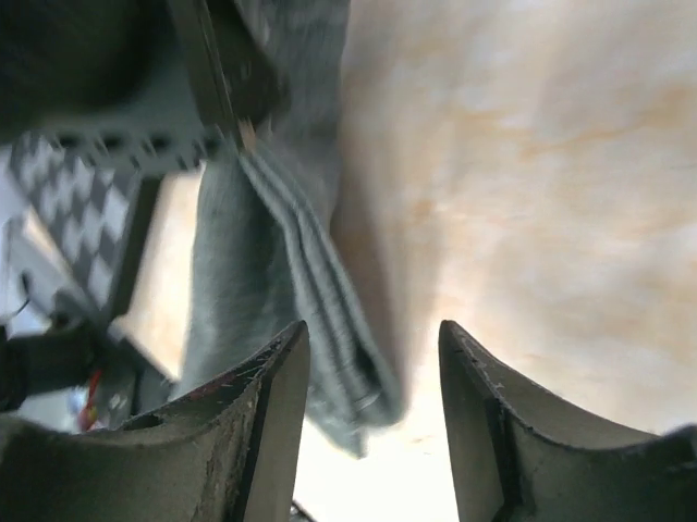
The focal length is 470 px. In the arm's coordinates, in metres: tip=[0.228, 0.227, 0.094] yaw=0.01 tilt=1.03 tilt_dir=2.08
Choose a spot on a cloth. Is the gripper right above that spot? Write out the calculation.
Cloth: pixel (269, 276)
Where the gripper would land: (493, 307)
Gap right in the picture ≈ -0.125 m
Gap up in the picture ≈ 0.010 m
Picture right, in the arm's axes = (cos(yaw), sin(yaw)) = (cos(0.01), sin(0.01)) = (1.000, 0.010)
Picture up, in the arm's axes = (-sin(yaw), cos(yaw)) = (-0.010, 1.000)
Move = gap right × picture right + gap up × picture up = -0.125 × (1.000, 0.010) + 0.010 × (-0.010, 1.000) = (-0.125, 0.009) m
Target = tip + move = (0.228, 0.227) + (-0.125, 0.009) = (0.103, 0.236) m
Distance to move = √((-0.125)² + 0.009²) = 0.125 m
Lined up (within 0.02 m)? 0.125 ≥ 0.02, so no
